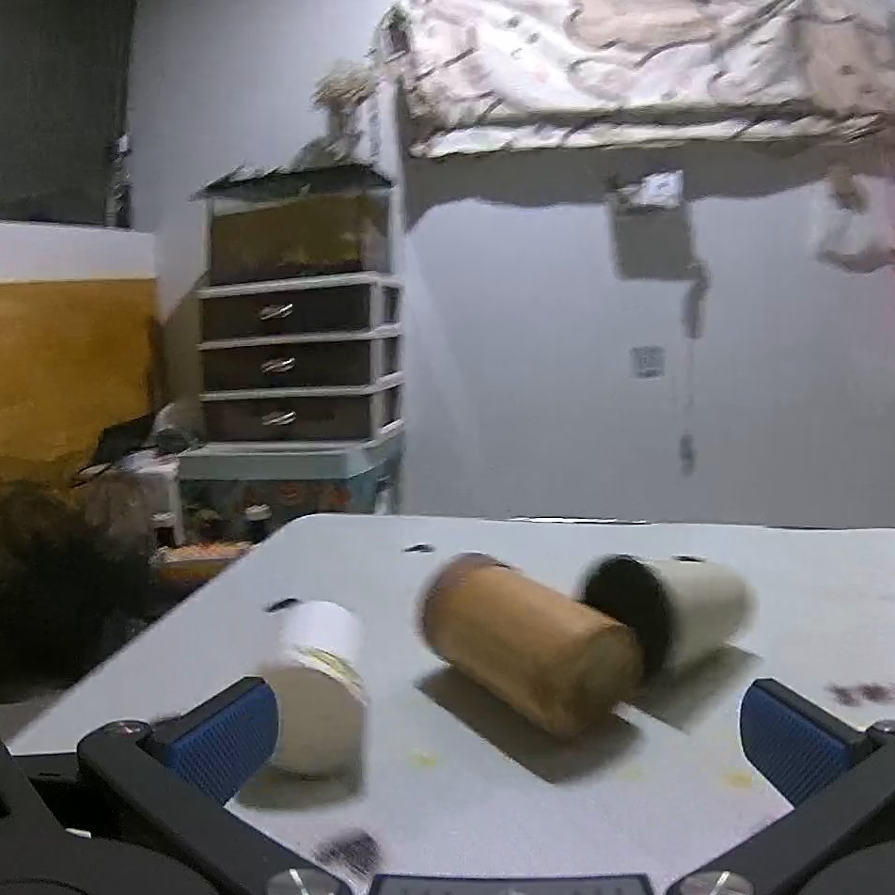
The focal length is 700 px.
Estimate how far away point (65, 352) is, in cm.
104.6
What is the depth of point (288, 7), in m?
1.118
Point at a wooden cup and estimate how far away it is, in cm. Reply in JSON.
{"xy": [534, 647], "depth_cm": 35.1}
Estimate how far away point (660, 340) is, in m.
1.245
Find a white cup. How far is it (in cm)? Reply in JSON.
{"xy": [314, 681], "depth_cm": 31.3}
